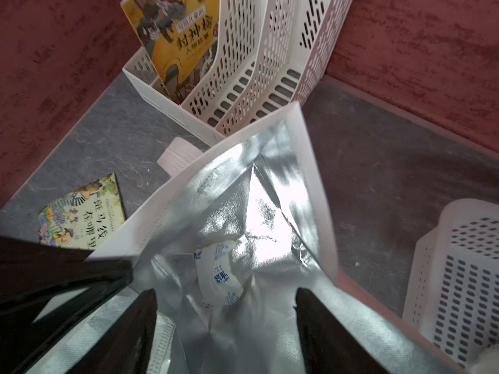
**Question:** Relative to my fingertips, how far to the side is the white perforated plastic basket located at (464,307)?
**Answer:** right by 358mm

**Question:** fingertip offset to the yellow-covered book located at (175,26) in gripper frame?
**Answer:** left by 75mm; up by 144mm; forward by 322mm

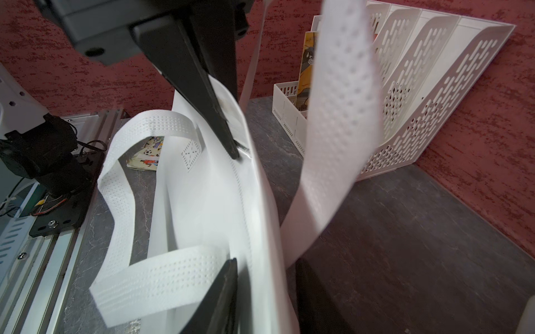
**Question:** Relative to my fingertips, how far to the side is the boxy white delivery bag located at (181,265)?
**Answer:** left by 45mm

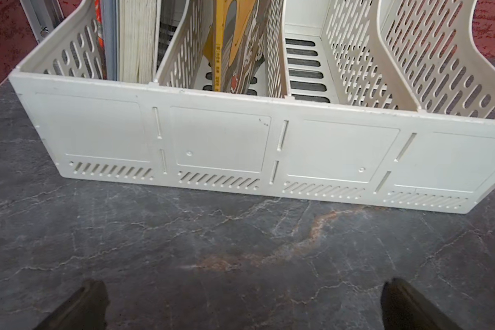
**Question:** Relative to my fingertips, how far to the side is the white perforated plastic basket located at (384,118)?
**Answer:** right by 83mm

